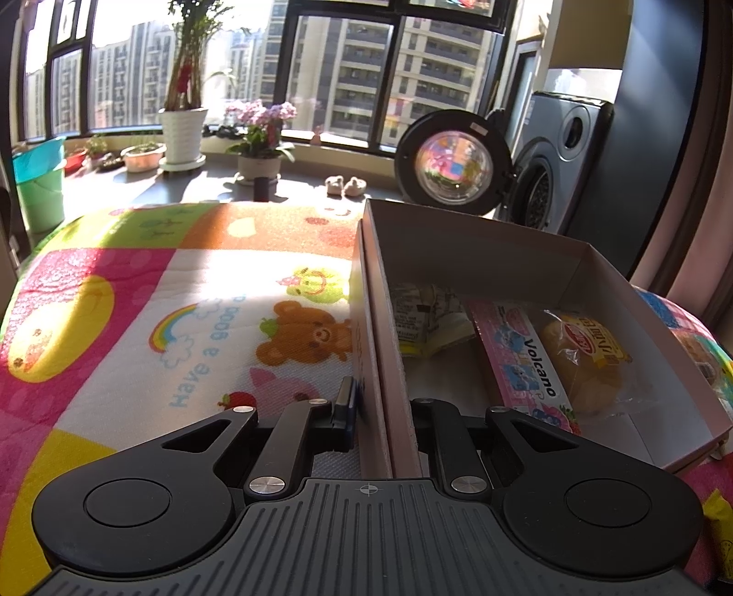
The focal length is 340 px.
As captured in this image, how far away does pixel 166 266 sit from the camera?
0.818ft

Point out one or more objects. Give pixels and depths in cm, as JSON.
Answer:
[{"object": "box", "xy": [380, 348], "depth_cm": 11.3}]

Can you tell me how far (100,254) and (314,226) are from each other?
0.727 feet

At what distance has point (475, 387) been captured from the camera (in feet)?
0.610

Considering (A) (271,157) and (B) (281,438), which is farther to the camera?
(A) (271,157)

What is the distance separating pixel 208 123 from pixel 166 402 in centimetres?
244.4

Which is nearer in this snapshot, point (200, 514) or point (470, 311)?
point (200, 514)

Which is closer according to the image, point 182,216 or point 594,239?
point 182,216

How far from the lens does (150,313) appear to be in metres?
0.207

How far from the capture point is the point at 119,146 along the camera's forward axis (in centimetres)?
197.6

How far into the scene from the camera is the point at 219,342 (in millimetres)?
185

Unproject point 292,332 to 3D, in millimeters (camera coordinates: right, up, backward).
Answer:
(-46, -17, -200)

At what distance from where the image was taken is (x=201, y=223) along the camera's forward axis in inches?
11.84

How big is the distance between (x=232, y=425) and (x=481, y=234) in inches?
7.82

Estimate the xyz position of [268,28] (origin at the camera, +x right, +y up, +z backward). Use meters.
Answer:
(-0.665, 1.809, -1.643)

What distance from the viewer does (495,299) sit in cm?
25.1

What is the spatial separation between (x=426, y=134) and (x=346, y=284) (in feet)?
4.137

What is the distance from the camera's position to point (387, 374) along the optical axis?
0.102 meters
